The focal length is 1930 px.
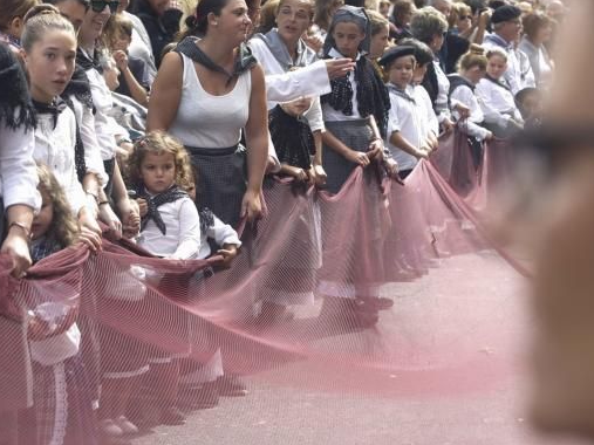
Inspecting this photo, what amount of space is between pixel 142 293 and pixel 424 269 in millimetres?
4075

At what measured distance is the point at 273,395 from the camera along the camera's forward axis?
7.15 metres

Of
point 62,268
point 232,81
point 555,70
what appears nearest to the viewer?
point 555,70

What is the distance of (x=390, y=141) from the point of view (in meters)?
12.0

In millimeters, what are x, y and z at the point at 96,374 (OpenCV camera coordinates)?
(-612, 464, 5904)

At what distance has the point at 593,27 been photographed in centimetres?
106

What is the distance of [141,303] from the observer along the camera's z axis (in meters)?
6.26

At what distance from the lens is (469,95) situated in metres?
15.2

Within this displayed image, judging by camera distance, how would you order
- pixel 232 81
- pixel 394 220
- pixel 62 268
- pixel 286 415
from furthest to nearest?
pixel 394 220, pixel 232 81, pixel 286 415, pixel 62 268

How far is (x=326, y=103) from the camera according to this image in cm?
1111

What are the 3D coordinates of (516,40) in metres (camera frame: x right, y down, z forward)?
(2.01, -1.67, 17.68)

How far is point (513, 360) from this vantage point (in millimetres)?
8441

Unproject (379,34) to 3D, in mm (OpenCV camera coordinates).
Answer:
(516, -1182, 12146)

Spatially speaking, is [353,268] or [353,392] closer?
[353,392]

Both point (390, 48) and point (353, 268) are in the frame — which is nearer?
point (353, 268)

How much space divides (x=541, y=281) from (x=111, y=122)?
22.5ft

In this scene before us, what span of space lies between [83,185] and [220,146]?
5.96 feet

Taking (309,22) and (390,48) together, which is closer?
(309,22)

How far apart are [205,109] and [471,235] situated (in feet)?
7.97

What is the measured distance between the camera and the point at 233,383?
694 cm

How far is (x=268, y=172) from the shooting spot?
9230mm

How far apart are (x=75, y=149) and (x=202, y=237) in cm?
106

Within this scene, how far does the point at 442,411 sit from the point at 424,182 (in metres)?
3.09
